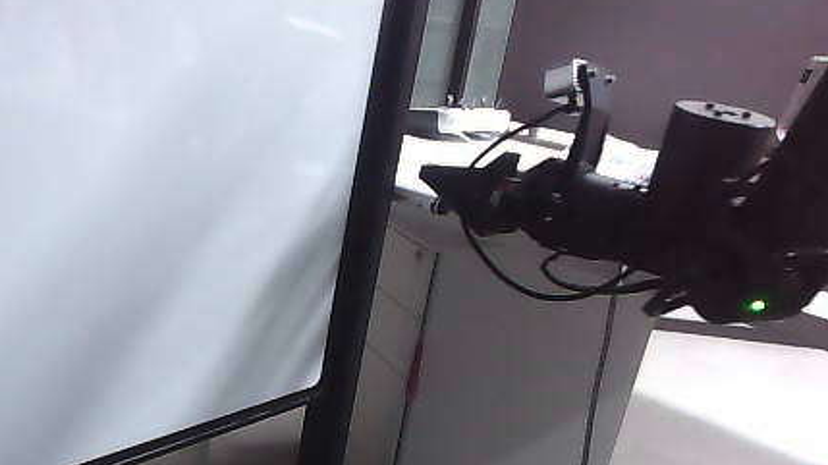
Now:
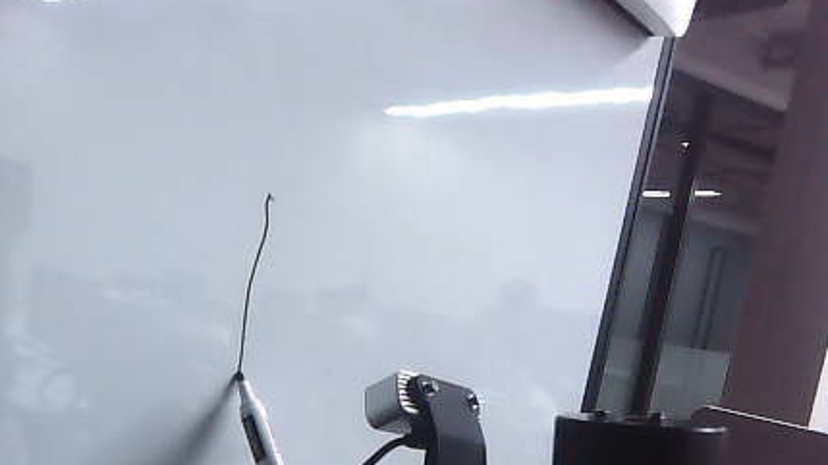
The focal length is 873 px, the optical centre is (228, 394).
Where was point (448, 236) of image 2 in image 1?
out of view
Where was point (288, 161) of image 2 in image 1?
out of view
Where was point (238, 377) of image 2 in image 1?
out of view
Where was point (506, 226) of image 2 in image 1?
out of view
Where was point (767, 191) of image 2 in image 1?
out of view
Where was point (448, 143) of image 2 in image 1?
out of view
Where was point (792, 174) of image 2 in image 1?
out of view
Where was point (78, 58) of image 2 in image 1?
out of view
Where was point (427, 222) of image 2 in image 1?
out of view
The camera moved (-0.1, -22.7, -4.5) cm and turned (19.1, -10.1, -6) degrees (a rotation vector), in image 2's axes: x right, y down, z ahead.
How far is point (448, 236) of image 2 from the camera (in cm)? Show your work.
In image 1: out of view, so can't triangulate
Depth ≈ 57.1 cm
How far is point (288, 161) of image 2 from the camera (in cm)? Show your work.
In image 1: out of view, so can't triangulate
Depth ≈ 47.6 cm
